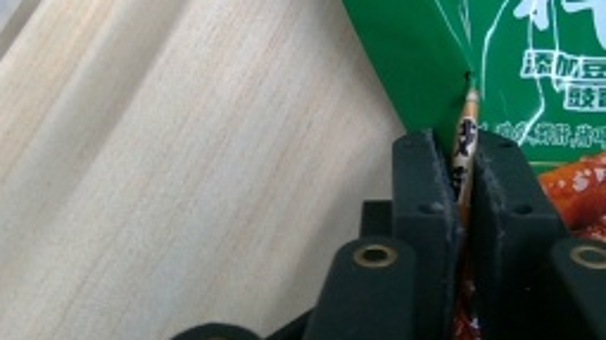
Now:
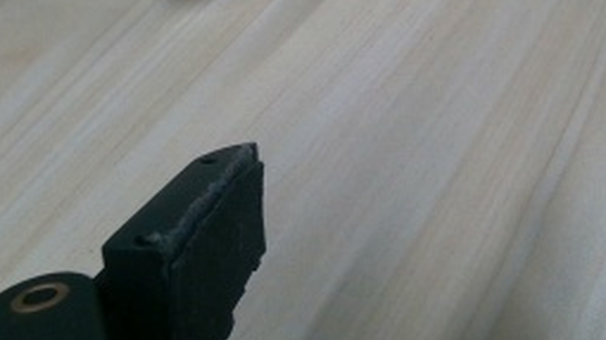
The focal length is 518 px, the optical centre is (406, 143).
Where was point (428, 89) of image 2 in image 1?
[314, 214]
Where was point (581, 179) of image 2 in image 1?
hidden
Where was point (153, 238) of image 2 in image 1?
on the gripper
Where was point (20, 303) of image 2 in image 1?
on the gripper
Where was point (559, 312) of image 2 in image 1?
out of view
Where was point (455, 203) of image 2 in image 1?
out of view
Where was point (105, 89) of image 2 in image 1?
out of view
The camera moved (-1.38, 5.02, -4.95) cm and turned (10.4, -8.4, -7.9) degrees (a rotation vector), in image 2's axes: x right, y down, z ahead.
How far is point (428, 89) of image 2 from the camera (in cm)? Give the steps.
Match in image 1: (314, 214)
Lens distortion: small
Corrected for the turn = (314, 214) rotated by (-10.4, 8.4, 7.9) degrees = (373, 302)
Disparity in y = 302 − 89 = 213 px
Pixels from centre = 302 − 143 = 159 px
Depth = (focal length × move down − pixels from centre × move ahead) / disparity = (518 × 5.02 − 159 × (-4.95)) / 213 = (2600.36 − (-787.05)) / 213 = 3387.41 / 213 = 15.9 cm
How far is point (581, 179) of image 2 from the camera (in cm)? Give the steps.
Match in image 1: hidden, so can't triangulate
Estimated depth ≈ 14.6 cm
